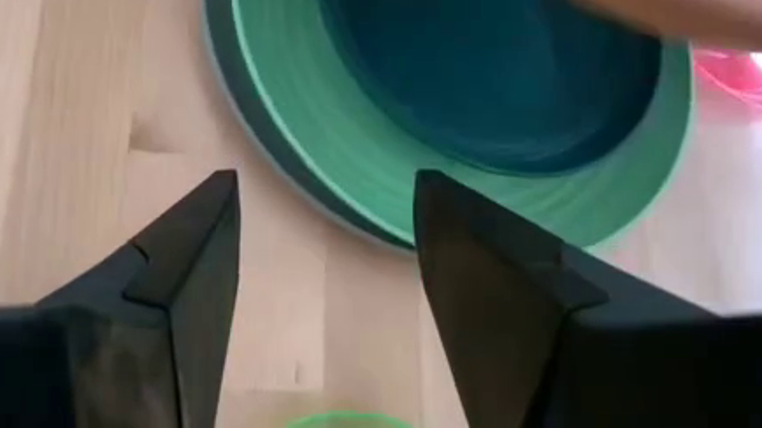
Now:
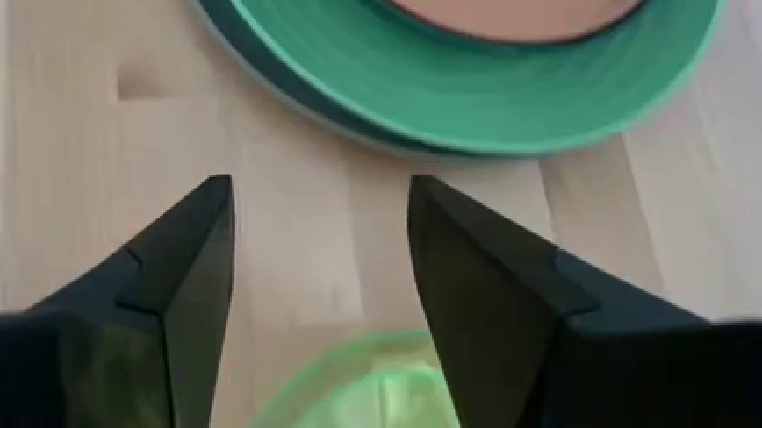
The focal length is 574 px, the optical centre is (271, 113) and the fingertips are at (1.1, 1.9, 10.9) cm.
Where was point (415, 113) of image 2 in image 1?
[392, 207]
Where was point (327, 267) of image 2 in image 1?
[296, 344]
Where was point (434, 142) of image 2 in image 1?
[403, 239]
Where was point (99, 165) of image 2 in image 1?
[100, 208]
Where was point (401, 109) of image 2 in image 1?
[379, 201]
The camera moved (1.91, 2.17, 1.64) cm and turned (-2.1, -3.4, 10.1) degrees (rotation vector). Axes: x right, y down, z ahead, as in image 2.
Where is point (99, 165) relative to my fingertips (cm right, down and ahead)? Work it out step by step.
Same point in image 1: (100, 208)
Lens distortion: small
Without the rotation = (100, 208) rotated by (2.1, 3.4, -10.1) degrees = (154, 210)
Disparity in x = 154 - 99 = 55 px
Pixels from centre = 154 - 271 = -117 px
Depth = (focal length * move right - pixels from centre * move ahead) / disparity = (574 * 1.91 - (-117) * 1.64) / 55 = (1096.34 - (-191.88)) / 55 = 1288.22 / 55 = 23.4 cm
Right of the camera = (x - centre x) * depth / focal length = (99 - 271) * 23.4 / 574 = -7.0 cm
Down from the camera = (y - centre y) * depth / focal length = (165 - 113) * 23.4 / 574 = 2.1 cm
From the fingertips = (right, down, depth) - fingertips = (-7.0, 2.1, 23.4) - (1.1, 1.9, 10.9) = (-8.1, 0.2, 12.5) cm
Would the fingertips close on that exact spot? no
